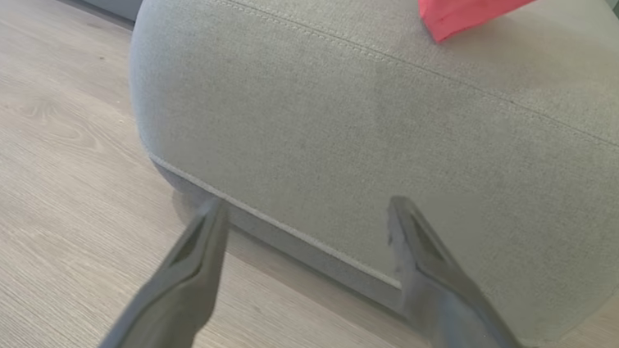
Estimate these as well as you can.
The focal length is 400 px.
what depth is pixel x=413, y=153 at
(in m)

About 0.355 m from the camera.

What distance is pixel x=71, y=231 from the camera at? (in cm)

The camera is 55.8 cm from pixel x=71, y=231.

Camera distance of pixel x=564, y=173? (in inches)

The depth is 12.3 in.

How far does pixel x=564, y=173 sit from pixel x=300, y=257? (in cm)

About 31.3 cm, straight-line.

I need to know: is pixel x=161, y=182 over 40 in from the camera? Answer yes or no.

No

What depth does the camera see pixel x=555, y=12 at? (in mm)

Depth: 411 mm.

